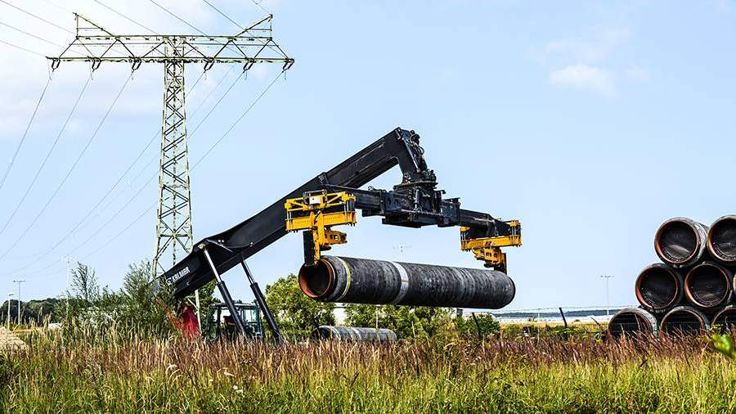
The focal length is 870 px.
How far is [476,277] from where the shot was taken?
17.3m

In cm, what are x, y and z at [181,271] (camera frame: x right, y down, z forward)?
(-442, 152, 2047)

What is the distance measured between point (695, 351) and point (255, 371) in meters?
6.37

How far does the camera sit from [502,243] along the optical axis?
19.1m

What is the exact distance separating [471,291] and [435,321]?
81.3 ft

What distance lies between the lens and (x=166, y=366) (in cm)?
1130

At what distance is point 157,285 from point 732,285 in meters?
12.2

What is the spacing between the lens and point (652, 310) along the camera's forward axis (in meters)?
18.2

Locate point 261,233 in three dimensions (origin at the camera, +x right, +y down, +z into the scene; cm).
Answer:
(-232, 58, 1881)

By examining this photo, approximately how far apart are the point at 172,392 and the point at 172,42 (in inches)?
1125

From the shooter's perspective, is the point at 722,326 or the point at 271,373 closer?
the point at 271,373

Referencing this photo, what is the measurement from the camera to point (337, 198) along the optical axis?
15.1 m

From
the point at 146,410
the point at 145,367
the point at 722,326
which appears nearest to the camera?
the point at 146,410

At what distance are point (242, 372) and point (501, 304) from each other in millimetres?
8646

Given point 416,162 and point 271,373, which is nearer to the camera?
point 271,373

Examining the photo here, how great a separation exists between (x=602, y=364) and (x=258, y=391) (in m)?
4.77

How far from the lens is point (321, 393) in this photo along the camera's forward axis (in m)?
9.98

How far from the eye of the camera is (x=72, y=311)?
17875 mm

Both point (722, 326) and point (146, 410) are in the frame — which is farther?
point (722, 326)

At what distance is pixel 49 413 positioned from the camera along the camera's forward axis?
10.4 m

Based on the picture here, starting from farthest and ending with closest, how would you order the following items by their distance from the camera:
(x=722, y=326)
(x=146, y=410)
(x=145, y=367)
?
(x=722, y=326)
(x=145, y=367)
(x=146, y=410)

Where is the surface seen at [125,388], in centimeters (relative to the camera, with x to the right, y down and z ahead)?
(-294, 219, 1048)

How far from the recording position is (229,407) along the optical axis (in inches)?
374
